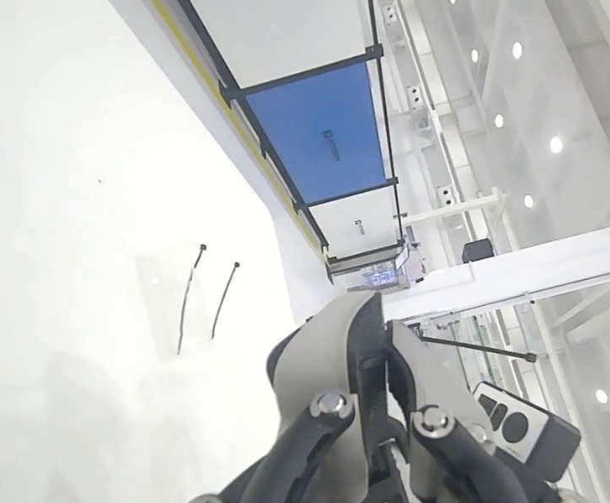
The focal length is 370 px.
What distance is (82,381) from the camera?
0.255 m

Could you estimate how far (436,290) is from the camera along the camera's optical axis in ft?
10.279

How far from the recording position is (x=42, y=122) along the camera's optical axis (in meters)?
0.296

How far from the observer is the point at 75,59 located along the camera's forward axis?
34.7 centimetres

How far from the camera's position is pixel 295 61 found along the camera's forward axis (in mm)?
1946

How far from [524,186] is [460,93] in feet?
5.601

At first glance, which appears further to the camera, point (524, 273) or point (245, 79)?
point (524, 273)

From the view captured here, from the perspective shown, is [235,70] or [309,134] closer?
[235,70]

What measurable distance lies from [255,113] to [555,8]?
375.3 cm

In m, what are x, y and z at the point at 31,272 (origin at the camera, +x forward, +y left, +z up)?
(0.251, 0.150, -0.016)

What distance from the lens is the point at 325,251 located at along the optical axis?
10.727ft

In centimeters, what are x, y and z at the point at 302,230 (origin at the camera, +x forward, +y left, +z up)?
(292.4, -2.2, 13.0)

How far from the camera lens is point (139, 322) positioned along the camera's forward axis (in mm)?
322

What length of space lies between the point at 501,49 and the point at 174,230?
211.56 inches

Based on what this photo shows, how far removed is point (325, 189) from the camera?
2626 mm

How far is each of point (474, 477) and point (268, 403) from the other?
0.457 metres

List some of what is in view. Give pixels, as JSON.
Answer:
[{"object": "short black strand", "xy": [479, 347]}]
